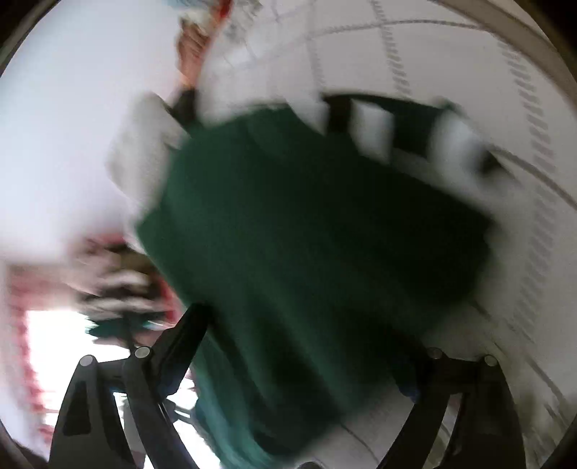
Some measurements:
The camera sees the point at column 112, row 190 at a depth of 1081mm.
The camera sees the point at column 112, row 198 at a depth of 1130mm.
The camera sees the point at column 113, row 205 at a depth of 1182mm.
